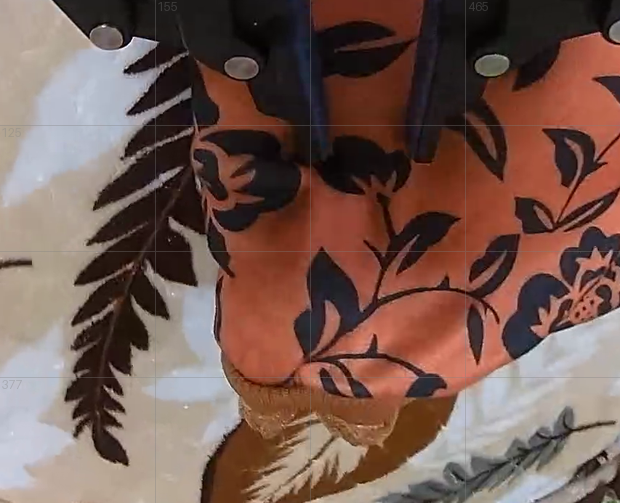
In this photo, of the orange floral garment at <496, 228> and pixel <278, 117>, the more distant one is the orange floral garment at <496, 228>.
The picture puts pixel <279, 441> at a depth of 218 millimetres.
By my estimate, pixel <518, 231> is 128 millimetres from the camera.
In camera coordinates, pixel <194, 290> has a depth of 171 millimetres.
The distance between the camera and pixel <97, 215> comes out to 150 millimetres.
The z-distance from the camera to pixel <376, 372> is 128 millimetres.
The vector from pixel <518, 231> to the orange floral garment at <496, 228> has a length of 9 millimetres.
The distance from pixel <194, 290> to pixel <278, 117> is 96 millimetres.
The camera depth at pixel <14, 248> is 147 millimetres.
